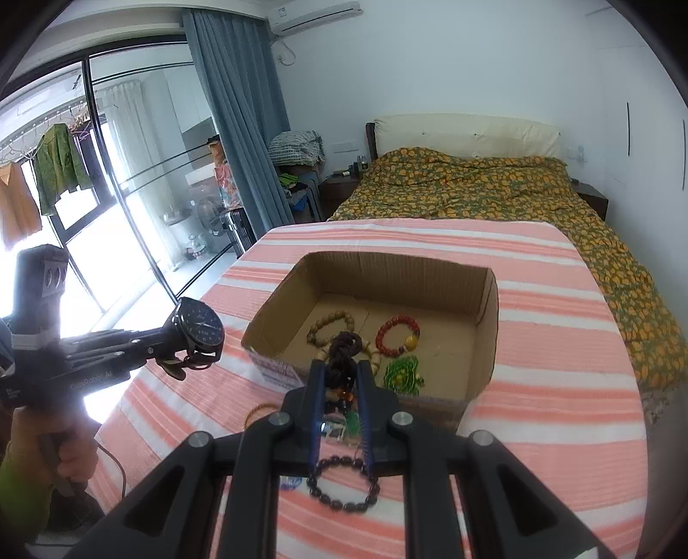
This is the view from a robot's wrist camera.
Q: Please report the distance between the lens and the point at (527, 299). Answer in meters.
A: Approximately 0.366 metres.
Q: Which is further into the scene, the point at (246, 135) or the point at (342, 287)?
A: The point at (246, 135) sits farther back.
Q: distance between the point at (189, 306) and the point at (527, 299) in meters?
A: Estimated: 0.470 metres.
Q: The point at (384, 84) and the point at (189, 306): which one is nearer to the camera?
A: Going with the point at (189, 306).
Q: So is the point at (553, 265) further from the camera than 0.3 metres, would you say? Write 1 for yes and 0 for no.
A: 1
Q: How much distance lies between the point at (553, 265) and the point at (246, 135), point to point in meters?
A: Straight line: 1.900 metres.
Q: How far from the point at (342, 287) is the point at (384, 84) in meters?
A: Just about 2.237 metres.
Q: The point at (535, 155) closer than 3 metres to the lens? Write 1 for yes and 0 for no.
A: 1
